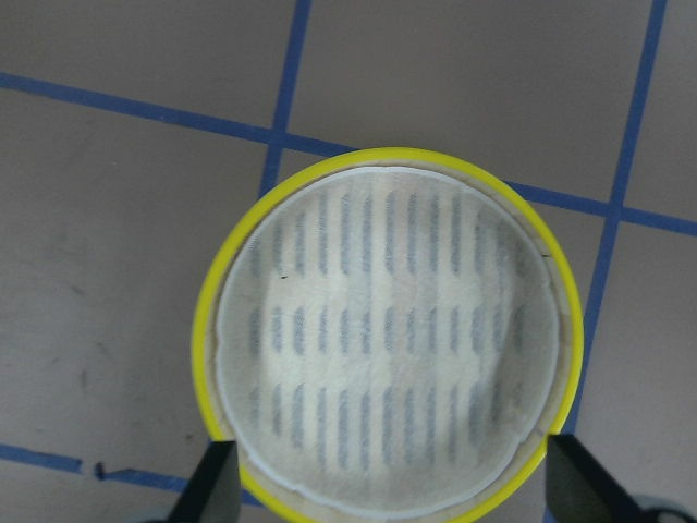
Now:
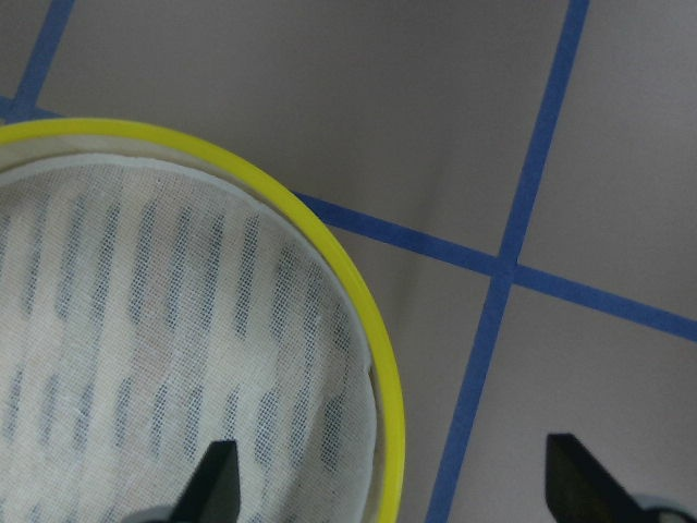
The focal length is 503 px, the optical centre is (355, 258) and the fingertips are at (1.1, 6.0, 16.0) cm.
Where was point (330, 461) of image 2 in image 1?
[521, 345]
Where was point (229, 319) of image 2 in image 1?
[449, 264]
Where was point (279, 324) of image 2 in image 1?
[481, 263]
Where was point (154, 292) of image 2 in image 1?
[400, 251]
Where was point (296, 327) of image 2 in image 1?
[492, 265]
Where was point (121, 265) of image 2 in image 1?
[378, 236]
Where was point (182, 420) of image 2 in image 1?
[427, 329]
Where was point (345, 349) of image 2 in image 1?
[526, 275]
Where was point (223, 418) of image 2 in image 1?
[453, 326]
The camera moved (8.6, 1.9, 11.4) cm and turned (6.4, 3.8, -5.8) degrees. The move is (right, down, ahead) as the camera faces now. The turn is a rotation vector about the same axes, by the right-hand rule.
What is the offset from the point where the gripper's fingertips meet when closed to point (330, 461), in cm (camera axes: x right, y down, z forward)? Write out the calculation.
Same point in image 1: (521, 345)
Lens distortion: small
Corrected for the turn = (521, 345) rotated by (-6.4, -3.8, 5.8) degrees = (476, 417)
Parallax in x = 476 - 330 = 146 px
Pixels from centre = 476 - 355 = 121 px
Depth = (focal length * move right - pixels from centre * move ahead) / parallax = (503 * 8.6 - 121 * 11.4) / 146 = (4325.8 - 1379.4) / 146 = 2946.4 / 146 = 20.2 cm
Right of the camera = (x - centre x) * depth / focal length = (330 - 355) * 20.2 / 503 = -1.0 cm
Down from the camera = (y - centre y) * depth / focal length = (461 - 258) * 20.2 / 503 = 8.2 cm
From the fingertips = (right, down, depth) - fingertips = (-1.0, 8.2, 20.2) - (1.1, 6.0, 16.0) = (-2.1, 2.2, 4.2) cm
Between the fingers? no
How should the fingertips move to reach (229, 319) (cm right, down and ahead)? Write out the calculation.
Same point in image 1: (449, 264)
Lens distortion: small
Corrected for the turn = (449, 264) rotated by (-6.4, -3.8, 5.8) degrees = (412, 328)
Parallax in x = 412 - 229 = 183 px
Pixels from centre = 412 - 355 = 57 px
Depth = (focal length * move right - pixels from centre * move ahead) / parallax = (503 * 8.6 - 57 * 11.4) / 183 = (4325.8 - 649.8) / 183 = 3676 / 183 = 20.1 cm
Right of the camera = (x - centre x) * depth / focal length = (229 - 355) * 20.1 / 503 = -5.0 cm
Down from the camera = (y - centre y) * depth / focal length = (319 - 258) * 20.1 / 503 = 2.4 cm
From the fingertips = (right, down, depth) - fingertips = (-5.0, 2.4, 20.1) - (1.1, 6.0, 16.0) = (-6.1, -3.6, 4.1) cm
Between the fingers? no
